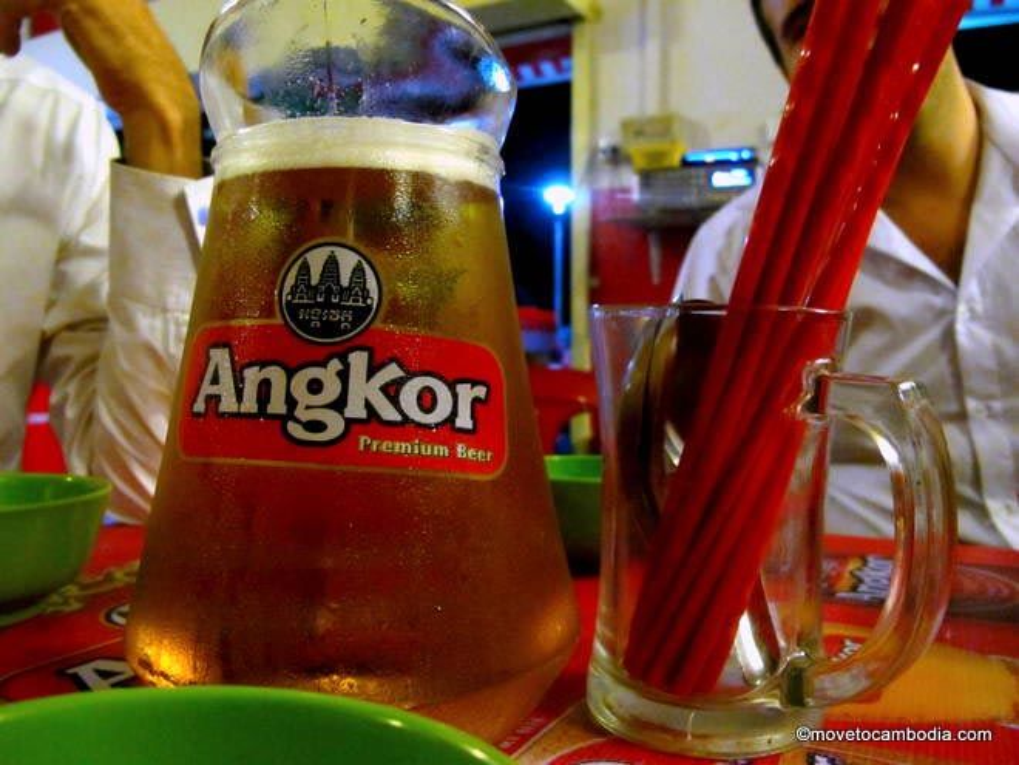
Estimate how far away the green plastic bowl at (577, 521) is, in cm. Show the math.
Edges: (575, 454), (575, 572)
Actual span ≈ 7.8 cm
Span in the image = 572 − 454 = 118 px
Focal length ≈ 880 px
Depth = focal length × actual span / span in the image = 880 × 7.8 / 118 = 58.2 cm
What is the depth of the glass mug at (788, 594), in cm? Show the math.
Edges: (722, 308), (722, 758)
Actual span ≈ 16.9 cm
Span in the image = 758 − 308 = 450 px
Depth = focal length × actual span / span in the image = 880 × 16.9 / 450 = 33.0 cm
